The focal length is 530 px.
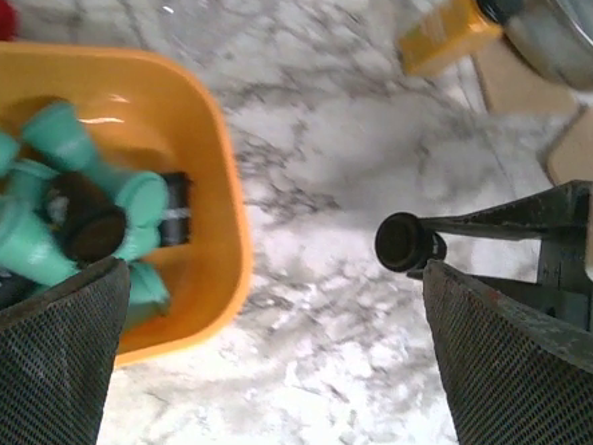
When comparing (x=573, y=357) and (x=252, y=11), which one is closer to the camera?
(x=573, y=357)

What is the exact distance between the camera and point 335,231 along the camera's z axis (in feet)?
1.33

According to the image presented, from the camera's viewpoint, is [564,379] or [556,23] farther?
[556,23]

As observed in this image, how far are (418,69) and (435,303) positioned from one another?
379mm

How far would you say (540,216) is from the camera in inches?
10.41

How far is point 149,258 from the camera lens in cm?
32.1

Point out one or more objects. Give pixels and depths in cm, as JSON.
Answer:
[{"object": "orange basket", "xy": [228, 219], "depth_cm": 29.8}]

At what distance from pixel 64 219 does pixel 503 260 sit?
0.40 m

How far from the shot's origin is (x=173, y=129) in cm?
32.7

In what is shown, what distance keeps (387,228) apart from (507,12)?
0.22 m

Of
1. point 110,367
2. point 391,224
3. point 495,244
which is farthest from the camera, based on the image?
point 495,244

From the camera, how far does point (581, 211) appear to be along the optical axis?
0.788ft

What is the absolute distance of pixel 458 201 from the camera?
48.5 centimetres

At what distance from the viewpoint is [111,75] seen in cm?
28.9

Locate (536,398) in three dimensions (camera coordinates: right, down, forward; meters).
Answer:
(0.040, 0.029, 0.089)

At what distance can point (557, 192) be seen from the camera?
0.836ft

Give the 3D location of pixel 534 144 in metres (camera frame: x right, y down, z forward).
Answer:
(0.257, -0.085, 0.569)

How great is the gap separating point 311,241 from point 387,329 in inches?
3.60
